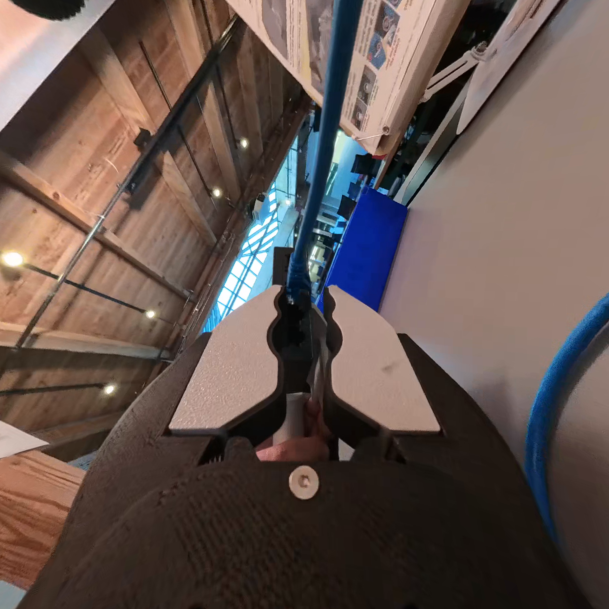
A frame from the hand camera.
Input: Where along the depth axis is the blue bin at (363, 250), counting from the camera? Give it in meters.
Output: ~0.483m.
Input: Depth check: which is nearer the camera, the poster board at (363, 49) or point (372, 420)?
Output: Point (372, 420).
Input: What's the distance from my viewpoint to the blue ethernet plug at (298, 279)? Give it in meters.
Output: ~0.133m.
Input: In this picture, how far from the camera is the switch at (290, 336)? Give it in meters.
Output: ~0.143m.
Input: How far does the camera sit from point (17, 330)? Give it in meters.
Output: ~2.283m.
